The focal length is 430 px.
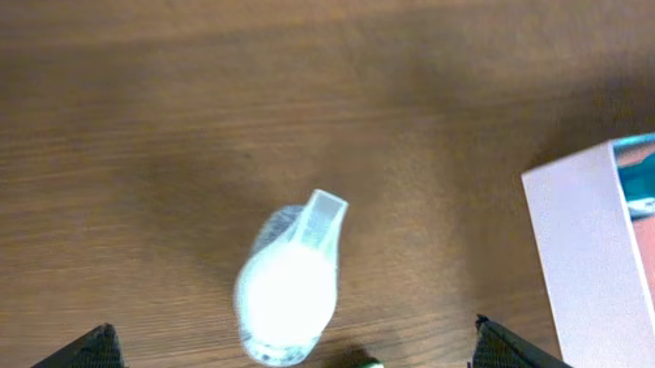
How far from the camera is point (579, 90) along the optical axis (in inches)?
13.97

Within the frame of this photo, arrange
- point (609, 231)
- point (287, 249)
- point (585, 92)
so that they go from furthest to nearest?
point (585, 92) > point (609, 231) > point (287, 249)

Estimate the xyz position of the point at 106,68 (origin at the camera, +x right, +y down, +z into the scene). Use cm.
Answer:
(-18.1, -9.4, 33.7)

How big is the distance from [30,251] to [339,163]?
0.25 meters

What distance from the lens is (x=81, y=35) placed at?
0.34 metres

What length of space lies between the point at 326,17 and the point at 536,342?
0.984ft

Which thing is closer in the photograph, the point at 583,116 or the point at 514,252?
the point at 514,252

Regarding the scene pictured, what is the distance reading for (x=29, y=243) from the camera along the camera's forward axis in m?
0.31

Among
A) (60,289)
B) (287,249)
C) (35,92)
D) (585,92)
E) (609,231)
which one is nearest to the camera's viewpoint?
(287,249)

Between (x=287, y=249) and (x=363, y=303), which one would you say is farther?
(x=363, y=303)

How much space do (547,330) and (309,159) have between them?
217 mm

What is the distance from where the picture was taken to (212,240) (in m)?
0.32

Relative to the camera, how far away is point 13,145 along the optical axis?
1.051ft

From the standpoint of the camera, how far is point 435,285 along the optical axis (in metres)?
0.32

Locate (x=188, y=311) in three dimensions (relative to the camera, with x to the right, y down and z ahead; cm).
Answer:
(-10.3, 9.4, 30.5)

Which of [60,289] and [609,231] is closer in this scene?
[609,231]

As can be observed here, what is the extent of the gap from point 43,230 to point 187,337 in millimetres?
139

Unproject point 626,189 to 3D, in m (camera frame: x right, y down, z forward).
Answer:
(0.167, 0.003, 0.245)

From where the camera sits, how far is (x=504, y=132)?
34.5 cm

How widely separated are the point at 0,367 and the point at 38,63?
0.781ft

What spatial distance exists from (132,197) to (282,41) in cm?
17.4

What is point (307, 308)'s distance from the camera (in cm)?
15.4

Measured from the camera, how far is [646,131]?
0.35 m
